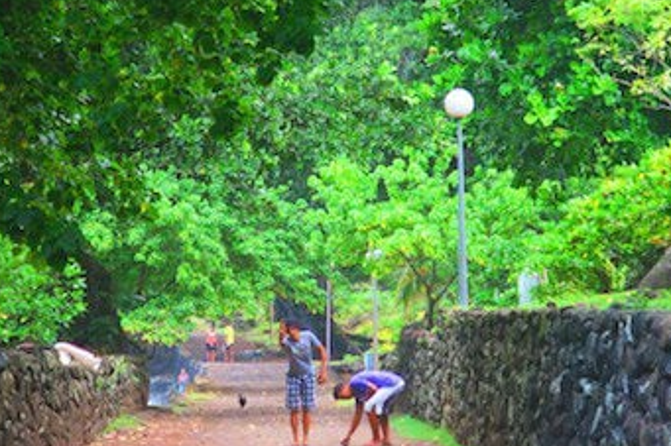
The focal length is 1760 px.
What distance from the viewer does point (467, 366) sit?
67.9ft

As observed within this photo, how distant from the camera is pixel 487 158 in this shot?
89.4 ft

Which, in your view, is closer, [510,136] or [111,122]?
[111,122]

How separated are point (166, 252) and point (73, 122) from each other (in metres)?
18.2

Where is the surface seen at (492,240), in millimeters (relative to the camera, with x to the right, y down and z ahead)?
(2788, 314, 31282)

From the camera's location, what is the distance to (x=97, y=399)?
24908 mm

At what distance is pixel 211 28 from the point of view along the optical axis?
41.6ft

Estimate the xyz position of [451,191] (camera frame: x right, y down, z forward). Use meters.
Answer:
(2.27, -0.62, 34.49)

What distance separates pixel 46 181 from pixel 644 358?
4675mm

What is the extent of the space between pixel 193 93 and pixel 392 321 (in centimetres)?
2705

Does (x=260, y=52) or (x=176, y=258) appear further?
(x=176, y=258)

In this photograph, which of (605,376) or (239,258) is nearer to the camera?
(605,376)

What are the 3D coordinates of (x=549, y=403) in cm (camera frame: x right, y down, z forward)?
(173, 146, 1428)

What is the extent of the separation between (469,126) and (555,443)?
10.9 metres

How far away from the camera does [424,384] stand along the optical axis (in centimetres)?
2715

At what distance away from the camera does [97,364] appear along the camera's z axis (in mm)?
25284

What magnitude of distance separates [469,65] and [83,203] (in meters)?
11.1

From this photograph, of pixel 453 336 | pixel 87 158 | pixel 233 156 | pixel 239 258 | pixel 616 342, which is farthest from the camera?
pixel 239 258

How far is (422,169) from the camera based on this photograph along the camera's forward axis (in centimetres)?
3403

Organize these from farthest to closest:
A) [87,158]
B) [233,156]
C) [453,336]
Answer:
[233,156]
[453,336]
[87,158]

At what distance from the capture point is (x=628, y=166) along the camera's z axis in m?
20.6

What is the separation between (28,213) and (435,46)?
43.4 ft

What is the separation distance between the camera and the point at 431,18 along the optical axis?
940 inches
